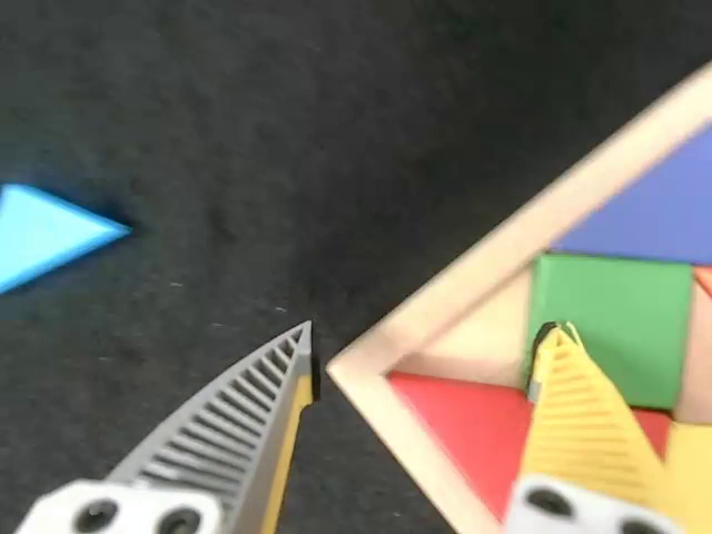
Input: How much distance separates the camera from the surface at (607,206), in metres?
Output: 0.122 metres
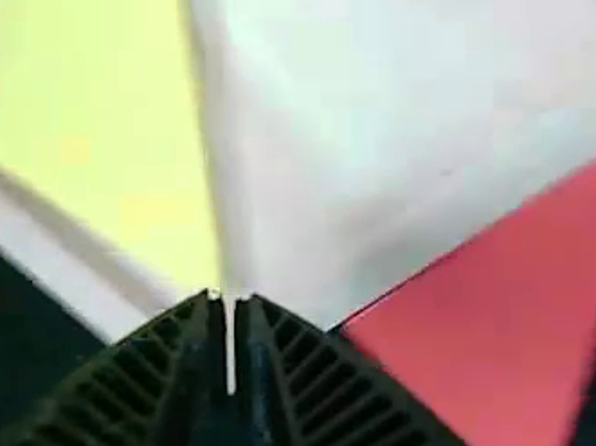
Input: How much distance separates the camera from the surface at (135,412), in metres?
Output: 0.104 metres
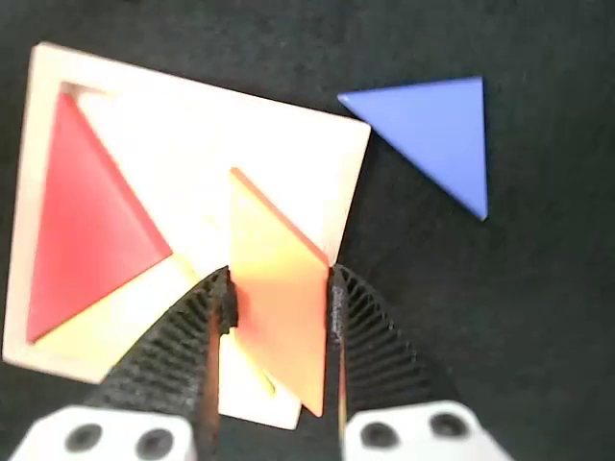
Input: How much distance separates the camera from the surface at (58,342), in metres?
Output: 0.179 metres
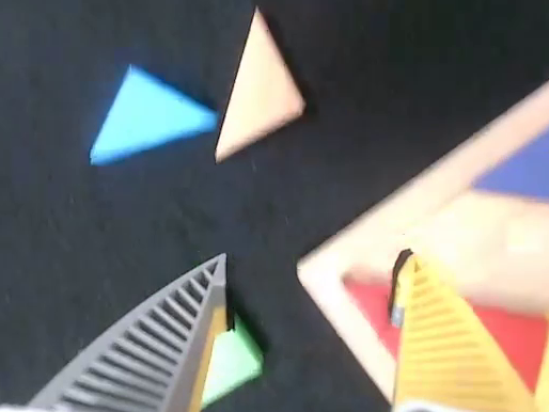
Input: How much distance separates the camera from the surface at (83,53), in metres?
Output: 0.161 metres
